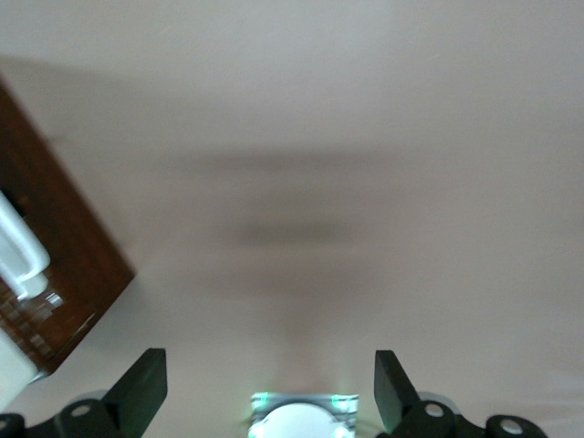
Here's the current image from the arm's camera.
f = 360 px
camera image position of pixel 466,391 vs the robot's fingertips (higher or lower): lower
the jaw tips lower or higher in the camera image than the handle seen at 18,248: lower
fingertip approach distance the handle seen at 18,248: 203 millimetres
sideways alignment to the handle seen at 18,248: left: 272 millimetres
